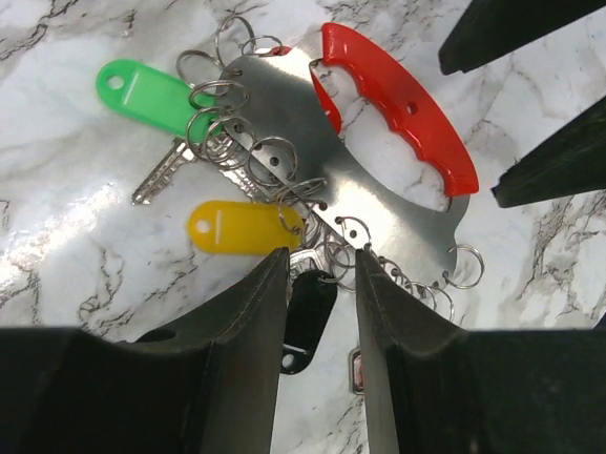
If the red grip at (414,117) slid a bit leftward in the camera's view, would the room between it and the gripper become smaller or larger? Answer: Smaller
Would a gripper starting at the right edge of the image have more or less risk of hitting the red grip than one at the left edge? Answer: More
